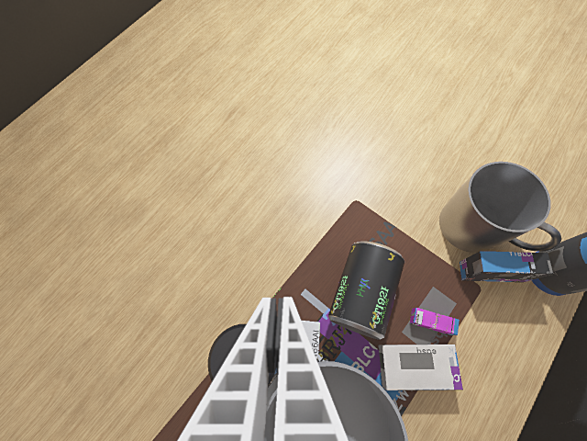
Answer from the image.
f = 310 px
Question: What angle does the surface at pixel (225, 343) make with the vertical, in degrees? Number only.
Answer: 90

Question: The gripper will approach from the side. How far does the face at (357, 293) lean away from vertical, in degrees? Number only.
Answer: 69

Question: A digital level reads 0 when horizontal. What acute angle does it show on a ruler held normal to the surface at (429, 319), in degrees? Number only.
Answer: 90

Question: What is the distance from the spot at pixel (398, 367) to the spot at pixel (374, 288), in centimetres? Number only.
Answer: 10.8

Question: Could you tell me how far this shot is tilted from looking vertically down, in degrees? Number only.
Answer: 21

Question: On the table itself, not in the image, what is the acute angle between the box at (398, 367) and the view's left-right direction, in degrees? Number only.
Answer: 1

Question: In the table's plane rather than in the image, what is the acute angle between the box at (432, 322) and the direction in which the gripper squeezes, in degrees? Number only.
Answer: 17

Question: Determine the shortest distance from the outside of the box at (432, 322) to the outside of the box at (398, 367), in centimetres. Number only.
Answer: 1.3

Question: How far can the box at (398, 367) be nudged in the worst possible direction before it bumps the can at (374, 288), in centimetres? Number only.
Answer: 0.9

